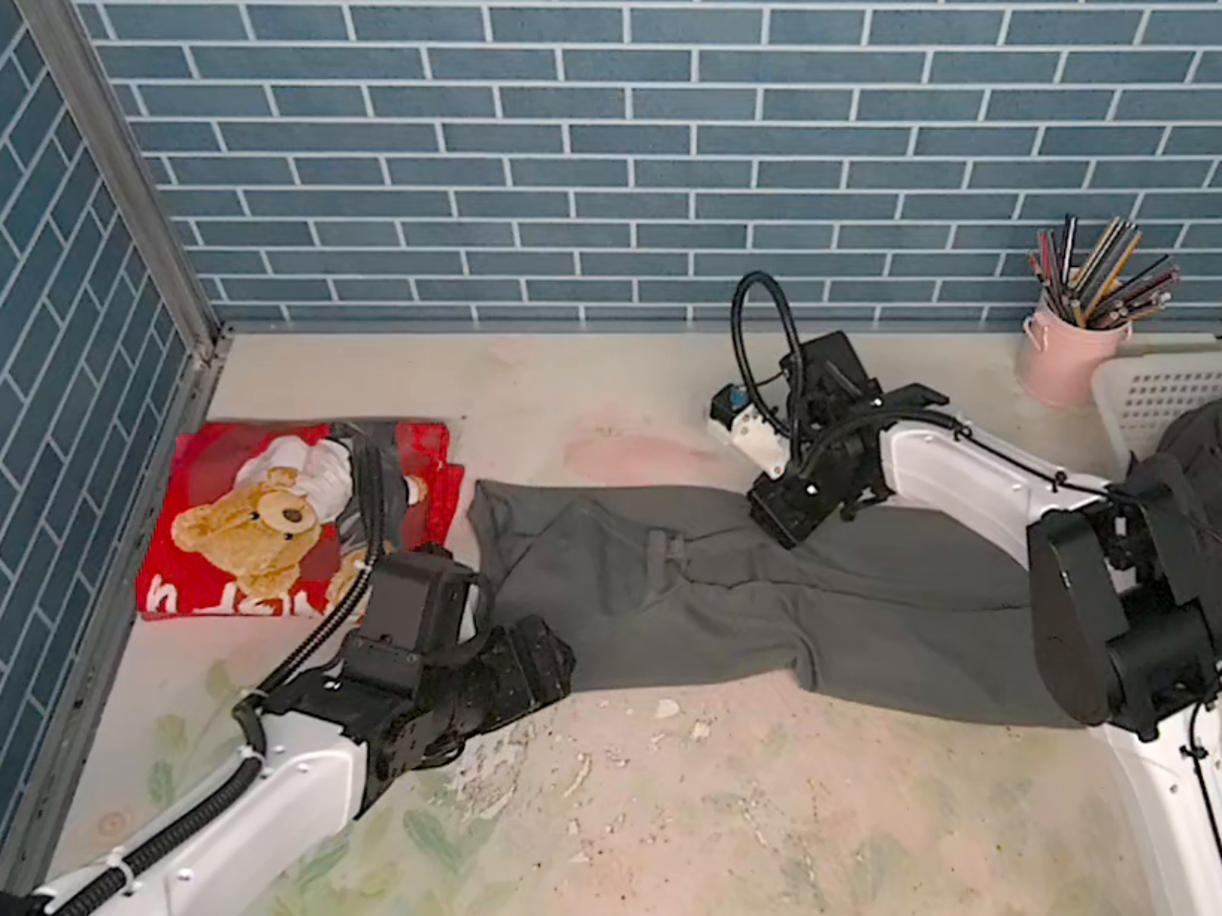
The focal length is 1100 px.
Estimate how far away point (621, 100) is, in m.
1.05
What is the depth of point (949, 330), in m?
1.26
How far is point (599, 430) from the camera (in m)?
1.15
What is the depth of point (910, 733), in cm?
93.4
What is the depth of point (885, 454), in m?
0.79
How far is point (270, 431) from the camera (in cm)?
107.5
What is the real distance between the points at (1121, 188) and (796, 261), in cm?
34.1
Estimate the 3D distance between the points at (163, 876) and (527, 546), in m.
0.57
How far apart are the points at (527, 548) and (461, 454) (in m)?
0.15
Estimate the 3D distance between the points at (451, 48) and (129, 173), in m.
0.35
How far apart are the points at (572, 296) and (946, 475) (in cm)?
61.4
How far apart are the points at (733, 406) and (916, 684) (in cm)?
29.6
